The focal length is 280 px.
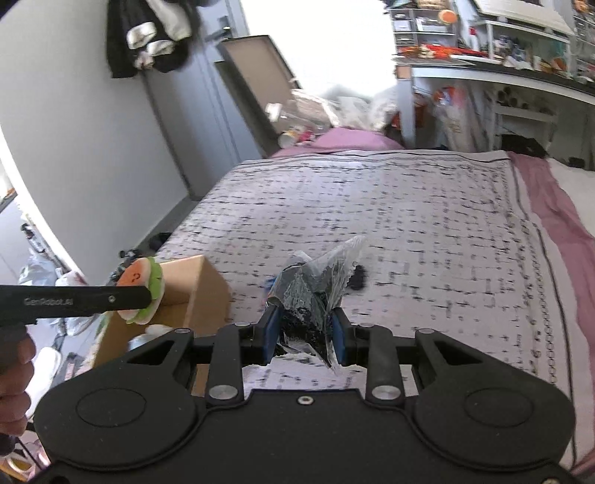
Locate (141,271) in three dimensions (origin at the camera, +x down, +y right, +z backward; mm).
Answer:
(22, -137, -202)

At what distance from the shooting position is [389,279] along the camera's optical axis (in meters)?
0.373

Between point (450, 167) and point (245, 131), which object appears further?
point (245, 131)

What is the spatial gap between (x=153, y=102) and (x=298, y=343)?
1811 mm

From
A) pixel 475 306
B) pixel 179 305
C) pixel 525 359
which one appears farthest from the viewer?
pixel 179 305

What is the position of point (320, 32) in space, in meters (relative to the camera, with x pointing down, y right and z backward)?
(-0.876, 0.061, -0.897)

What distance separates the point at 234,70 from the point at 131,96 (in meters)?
0.936

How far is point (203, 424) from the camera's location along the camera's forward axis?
0.148 ft

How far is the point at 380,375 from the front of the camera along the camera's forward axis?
2.51 inches

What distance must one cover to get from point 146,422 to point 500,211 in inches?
21.91

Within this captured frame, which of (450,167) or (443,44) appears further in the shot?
(443,44)

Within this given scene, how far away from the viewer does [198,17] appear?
0.939 m

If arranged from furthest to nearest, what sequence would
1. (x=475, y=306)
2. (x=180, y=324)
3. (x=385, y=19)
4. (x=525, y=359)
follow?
(x=385, y=19) → (x=180, y=324) → (x=475, y=306) → (x=525, y=359)

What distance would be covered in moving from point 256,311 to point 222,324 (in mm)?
55

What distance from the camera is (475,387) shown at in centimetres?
5.1

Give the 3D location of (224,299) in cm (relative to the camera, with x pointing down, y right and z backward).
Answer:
(8.1, -12.0, -39.3)

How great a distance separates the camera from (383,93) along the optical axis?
870 millimetres

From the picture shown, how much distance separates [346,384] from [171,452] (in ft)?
0.912

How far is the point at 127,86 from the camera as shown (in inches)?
46.22

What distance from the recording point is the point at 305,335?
5.05 inches

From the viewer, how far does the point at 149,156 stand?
1442 mm

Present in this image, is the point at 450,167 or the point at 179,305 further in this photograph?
the point at 450,167

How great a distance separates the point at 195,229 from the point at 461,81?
3.239 ft
